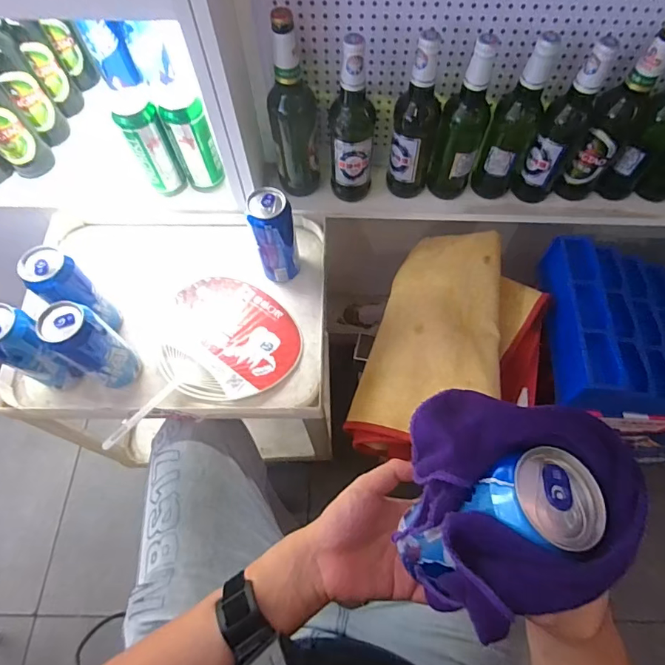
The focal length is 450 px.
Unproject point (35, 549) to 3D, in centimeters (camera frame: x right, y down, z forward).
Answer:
(-73.7, 53.9, 117.4)

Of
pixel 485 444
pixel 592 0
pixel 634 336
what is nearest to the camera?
pixel 485 444

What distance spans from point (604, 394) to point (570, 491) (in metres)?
0.526

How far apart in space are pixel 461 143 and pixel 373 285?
51.2 cm

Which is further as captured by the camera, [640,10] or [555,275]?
[555,275]

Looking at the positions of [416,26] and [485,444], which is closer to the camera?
[485,444]

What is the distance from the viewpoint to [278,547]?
0.433 metres

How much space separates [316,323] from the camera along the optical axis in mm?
729

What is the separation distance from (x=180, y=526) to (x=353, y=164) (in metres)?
0.575

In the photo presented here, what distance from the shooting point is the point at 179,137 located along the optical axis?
2.294ft

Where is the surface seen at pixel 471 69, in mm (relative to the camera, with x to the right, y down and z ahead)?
(185, -349, 585)

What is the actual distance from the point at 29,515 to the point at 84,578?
235 mm

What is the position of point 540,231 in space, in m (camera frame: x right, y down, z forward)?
(0.476, -0.230, 1.013)

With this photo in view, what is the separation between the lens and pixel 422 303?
0.767 meters

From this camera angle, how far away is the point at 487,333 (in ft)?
2.440

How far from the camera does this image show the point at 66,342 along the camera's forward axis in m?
0.559

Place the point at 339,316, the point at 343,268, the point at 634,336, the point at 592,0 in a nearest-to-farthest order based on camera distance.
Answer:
the point at 592,0
the point at 634,336
the point at 343,268
the point at 339,316

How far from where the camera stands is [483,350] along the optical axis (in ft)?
2.394

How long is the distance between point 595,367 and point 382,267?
576mm

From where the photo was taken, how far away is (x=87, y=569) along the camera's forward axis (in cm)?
112.5

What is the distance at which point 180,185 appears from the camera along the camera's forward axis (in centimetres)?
78.9

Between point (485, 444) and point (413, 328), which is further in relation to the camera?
point (413, 328)

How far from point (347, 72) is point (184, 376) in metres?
0.481
